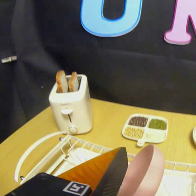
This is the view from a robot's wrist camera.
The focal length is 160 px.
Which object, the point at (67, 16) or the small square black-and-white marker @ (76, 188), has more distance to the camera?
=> the point at (67, 16)
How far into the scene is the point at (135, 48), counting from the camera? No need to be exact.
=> approx. 24 inches
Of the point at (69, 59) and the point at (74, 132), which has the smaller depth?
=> the point at (74, 132)
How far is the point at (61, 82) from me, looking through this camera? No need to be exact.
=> approx. 22 inches
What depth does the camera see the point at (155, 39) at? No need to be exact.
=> approx. 22 inches
